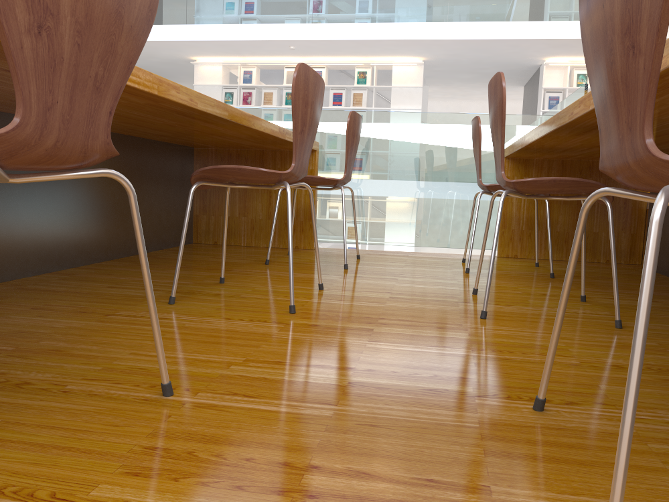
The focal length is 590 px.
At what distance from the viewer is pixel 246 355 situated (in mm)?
1228

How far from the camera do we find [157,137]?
9.17 ft

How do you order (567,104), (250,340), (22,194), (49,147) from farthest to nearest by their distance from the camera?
(567,104) → (22,194) → (250,340) → (49,147)

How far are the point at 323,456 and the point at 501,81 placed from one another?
3.98 ft

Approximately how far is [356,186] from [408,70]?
6.13 meters

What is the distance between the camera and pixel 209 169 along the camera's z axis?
1.68m

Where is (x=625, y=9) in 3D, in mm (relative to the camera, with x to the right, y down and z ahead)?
(317, -263, 645)

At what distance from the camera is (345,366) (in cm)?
117

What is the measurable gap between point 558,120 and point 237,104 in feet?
27.3

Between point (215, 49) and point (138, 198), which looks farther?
point (215, 49)

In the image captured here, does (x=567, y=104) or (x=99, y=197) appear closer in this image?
(x=99, y=197)

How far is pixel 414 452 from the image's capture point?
0.80 m

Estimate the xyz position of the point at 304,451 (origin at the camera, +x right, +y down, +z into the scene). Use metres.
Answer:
(-0.04, 0.27, 0.79)

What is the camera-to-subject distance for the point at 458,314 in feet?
5.65

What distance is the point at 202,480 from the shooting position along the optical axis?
703 millimetres

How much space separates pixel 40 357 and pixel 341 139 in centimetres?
249

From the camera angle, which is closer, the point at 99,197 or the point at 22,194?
the point at 22,194

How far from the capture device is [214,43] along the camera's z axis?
8411 mm

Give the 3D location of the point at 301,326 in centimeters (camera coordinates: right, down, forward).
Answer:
(-8, 19, 150)

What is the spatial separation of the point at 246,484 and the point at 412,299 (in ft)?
4.22

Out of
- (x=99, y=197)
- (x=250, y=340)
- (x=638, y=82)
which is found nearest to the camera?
(x=638, y=82)

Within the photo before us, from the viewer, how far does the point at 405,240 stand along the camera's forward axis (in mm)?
3448

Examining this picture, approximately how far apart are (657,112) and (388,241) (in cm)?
211
